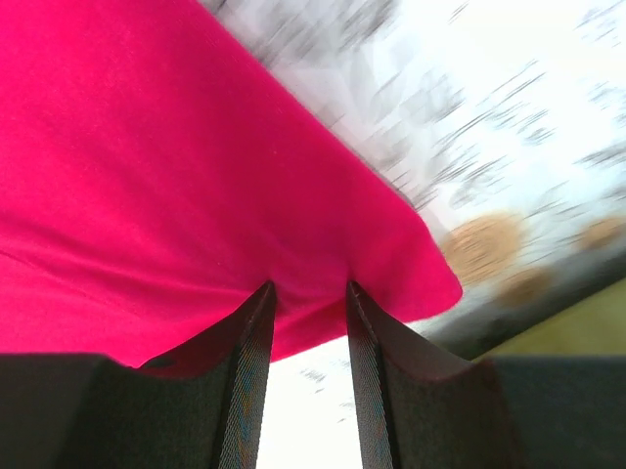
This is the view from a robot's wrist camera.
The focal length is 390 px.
Check: the red cloth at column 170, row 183 lies to the left of the end effector?

yep

How far back from the lens is the red cloth (cm)? Just the number.

11.4

